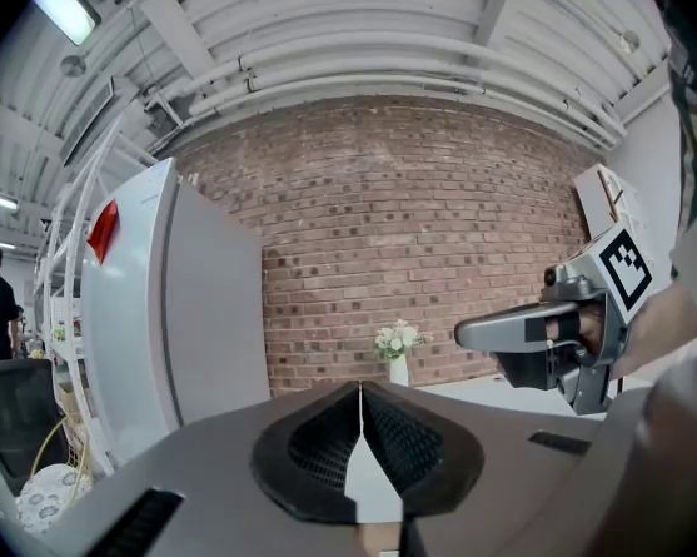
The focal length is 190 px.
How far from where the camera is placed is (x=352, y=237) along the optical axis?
913 mm

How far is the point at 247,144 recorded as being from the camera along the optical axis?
1.084 meters

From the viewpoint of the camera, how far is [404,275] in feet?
2.840

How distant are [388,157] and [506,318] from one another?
44.24 inches

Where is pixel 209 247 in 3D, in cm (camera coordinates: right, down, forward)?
(-43.0, -10.1, 52.0)

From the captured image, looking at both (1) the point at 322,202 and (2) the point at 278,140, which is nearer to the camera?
(1) the point at 322,202

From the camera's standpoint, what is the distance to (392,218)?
0.911 m

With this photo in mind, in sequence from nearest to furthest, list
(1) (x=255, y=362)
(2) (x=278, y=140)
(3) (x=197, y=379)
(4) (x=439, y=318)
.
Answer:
(3) (x=197, y=379) → (1) (x=255, y=362) → (4) (x=439, y=318) → (2) (x=278, y=140)

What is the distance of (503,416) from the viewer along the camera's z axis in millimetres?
48

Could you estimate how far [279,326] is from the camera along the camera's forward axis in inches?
34.83

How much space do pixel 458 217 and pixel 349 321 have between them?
0.777m

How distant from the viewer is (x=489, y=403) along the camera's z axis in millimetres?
530

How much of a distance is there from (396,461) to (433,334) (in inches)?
33.74

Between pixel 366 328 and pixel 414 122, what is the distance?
1311mm

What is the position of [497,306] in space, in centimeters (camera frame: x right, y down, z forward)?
(76.3, 13.4, 80.4)

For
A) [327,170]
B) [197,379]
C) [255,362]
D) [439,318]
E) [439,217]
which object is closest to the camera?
[197,379]

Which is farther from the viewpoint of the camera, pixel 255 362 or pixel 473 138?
pixel 473 138

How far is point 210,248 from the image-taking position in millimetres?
526

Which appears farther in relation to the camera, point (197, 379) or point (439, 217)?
point (439, 217)

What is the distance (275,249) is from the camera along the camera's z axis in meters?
0.940

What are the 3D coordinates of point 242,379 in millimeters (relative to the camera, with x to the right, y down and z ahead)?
(-399, 368, 600)

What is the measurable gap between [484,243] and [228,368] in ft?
4.141

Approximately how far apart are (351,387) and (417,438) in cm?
4.9
